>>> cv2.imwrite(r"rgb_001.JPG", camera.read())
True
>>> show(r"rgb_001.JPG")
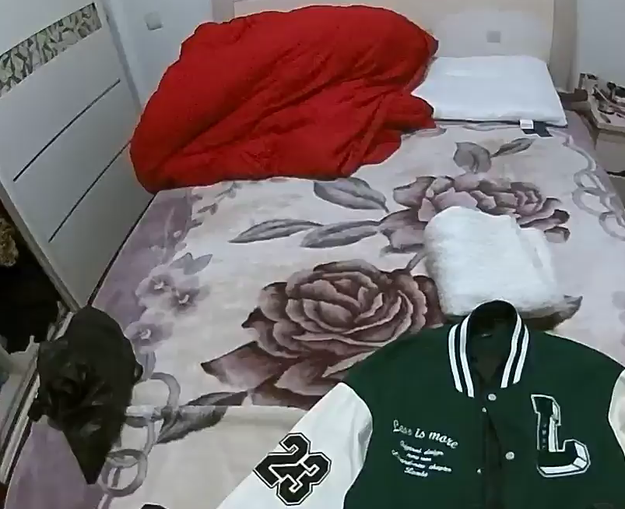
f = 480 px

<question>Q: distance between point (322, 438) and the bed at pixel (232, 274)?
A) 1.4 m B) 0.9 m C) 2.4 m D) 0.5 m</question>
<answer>D) 0.5 m</answer>
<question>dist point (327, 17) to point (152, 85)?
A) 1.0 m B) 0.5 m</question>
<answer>A) 1.0 m</answer>
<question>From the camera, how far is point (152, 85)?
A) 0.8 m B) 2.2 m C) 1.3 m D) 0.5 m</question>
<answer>B) 2.2 m</answer>
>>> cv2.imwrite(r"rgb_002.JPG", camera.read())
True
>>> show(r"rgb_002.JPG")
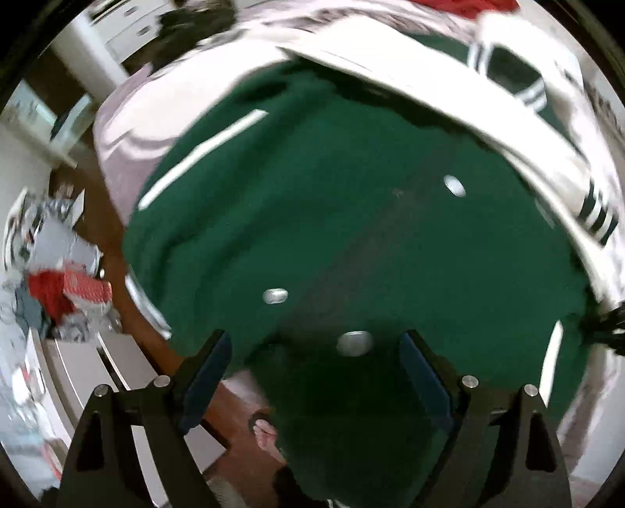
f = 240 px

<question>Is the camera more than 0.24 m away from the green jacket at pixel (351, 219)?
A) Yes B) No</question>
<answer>B) No</answer>
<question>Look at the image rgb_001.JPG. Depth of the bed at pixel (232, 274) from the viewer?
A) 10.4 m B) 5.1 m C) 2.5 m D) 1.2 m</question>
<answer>D) 1.2 m</answer>
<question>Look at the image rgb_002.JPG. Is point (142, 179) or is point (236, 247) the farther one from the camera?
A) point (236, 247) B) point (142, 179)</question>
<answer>B) point (142, 179)</answer>
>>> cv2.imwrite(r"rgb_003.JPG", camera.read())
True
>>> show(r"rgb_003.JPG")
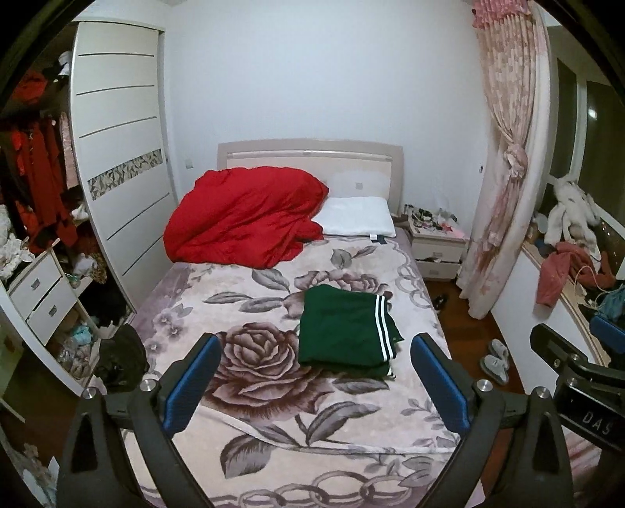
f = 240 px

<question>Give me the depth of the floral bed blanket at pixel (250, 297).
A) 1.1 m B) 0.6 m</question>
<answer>A) 1.1 m</answer>
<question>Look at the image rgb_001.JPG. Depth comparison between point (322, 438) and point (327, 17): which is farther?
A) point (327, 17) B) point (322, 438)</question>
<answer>A) point (327, 17)</answer>
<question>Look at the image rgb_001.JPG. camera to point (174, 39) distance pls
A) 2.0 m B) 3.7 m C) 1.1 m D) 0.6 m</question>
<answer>A) 2.0 m</answer>
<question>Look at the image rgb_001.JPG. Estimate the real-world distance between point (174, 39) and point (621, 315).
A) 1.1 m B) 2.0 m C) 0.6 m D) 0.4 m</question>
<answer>B) 2.0 m</answer>
